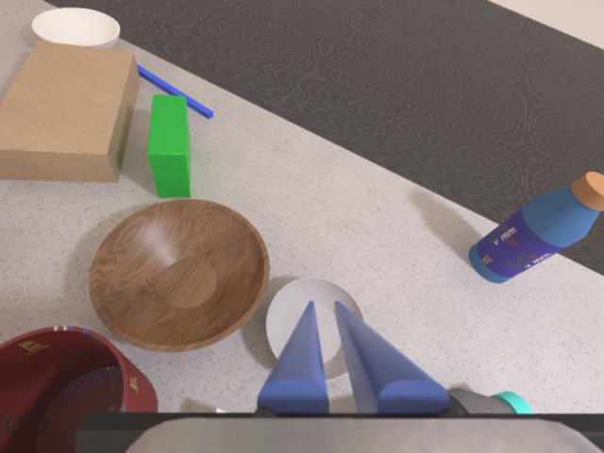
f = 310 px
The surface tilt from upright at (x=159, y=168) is 0°.
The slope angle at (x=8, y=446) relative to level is 89°.
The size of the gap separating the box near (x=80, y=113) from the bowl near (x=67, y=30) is 0.008 metres.
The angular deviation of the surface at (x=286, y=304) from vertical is 43°.
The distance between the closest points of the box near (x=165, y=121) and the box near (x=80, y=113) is 0.034 metres.
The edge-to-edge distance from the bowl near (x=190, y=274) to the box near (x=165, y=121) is 0.028 metres.
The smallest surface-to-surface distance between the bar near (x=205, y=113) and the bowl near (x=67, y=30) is 0.027 metres.
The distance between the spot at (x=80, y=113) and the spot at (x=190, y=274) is 0.188 metres.
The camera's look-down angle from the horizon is 54°.
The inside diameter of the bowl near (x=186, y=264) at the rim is 0.119 metres.
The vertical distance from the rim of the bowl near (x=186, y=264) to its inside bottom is 0.032 metres.
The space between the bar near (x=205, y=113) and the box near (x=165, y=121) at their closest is 0.047 metres.
